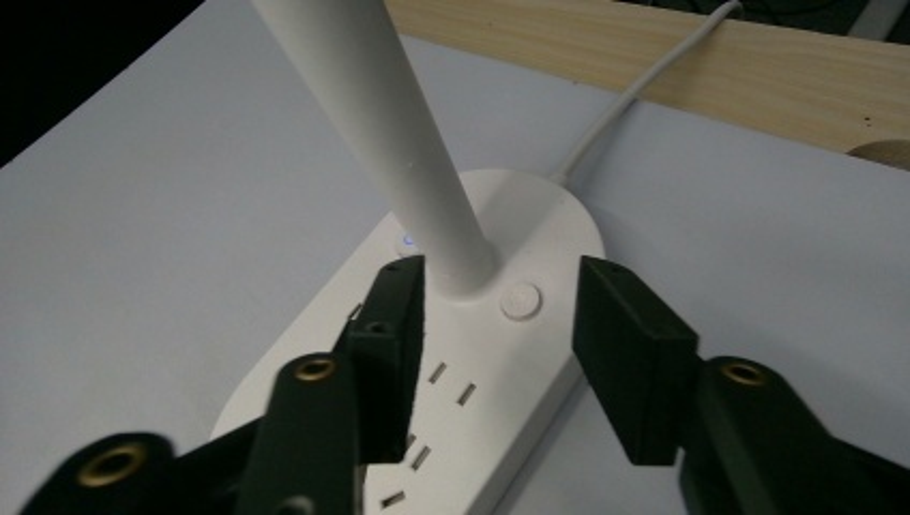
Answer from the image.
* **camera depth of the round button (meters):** 0.16
